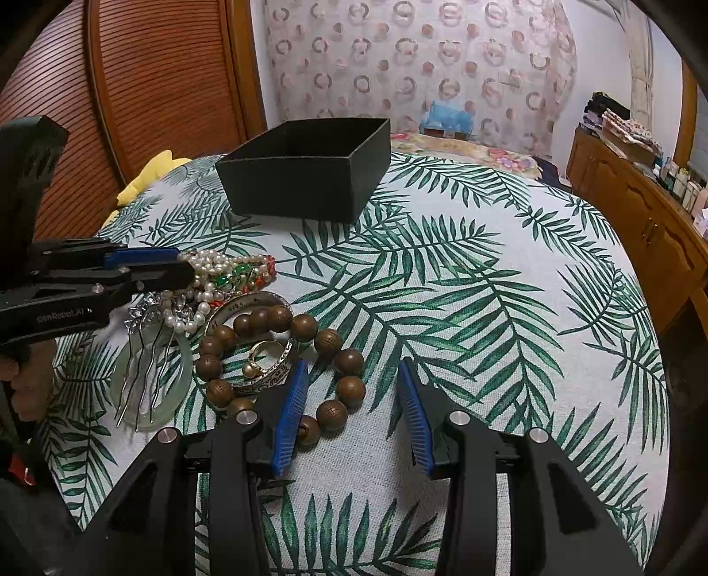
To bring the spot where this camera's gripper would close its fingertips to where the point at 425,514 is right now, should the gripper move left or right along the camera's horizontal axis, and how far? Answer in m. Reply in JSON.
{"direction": "right", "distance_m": 0.029}

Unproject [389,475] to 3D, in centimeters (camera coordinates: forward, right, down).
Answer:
(9.8, 1.6, 7.5)

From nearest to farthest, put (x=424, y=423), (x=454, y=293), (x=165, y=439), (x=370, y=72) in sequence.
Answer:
(x=165, y=439)
(x=424, y=423)
(x=454, y=293)
(x=370, y=72)

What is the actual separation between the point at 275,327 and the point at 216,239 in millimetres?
133

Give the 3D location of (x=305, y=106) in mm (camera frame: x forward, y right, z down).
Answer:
(1810, -390, -1578)

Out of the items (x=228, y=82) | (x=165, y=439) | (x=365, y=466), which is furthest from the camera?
(x=228, y=82)

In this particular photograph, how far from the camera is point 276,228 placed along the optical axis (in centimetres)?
21.5

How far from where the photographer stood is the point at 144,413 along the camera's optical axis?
0.117 m

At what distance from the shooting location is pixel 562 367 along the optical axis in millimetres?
117

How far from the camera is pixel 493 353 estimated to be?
0.130m

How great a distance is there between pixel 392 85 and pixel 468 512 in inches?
85.97

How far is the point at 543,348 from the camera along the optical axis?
0.127m

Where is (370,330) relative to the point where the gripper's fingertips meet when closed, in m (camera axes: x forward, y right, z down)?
(0.017, 0.008, -0.020)

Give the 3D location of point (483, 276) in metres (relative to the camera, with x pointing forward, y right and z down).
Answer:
(0.165, 0.086, -0.015)

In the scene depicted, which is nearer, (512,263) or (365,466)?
(365,466)

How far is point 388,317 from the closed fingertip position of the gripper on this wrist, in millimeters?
39

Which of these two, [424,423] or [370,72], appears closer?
[424,423]

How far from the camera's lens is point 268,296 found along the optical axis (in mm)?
154

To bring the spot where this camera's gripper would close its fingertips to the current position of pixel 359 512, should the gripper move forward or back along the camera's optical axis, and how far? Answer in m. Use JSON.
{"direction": "back", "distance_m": 0.041}

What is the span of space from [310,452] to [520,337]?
126 millimetres

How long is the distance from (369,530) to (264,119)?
8.524ft

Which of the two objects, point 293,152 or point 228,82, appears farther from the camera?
point 228,82

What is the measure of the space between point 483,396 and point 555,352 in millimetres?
57

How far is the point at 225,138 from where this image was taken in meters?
1.061

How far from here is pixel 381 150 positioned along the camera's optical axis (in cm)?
22.9

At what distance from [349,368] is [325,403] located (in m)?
0.021

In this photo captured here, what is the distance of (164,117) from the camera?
0.696 meters
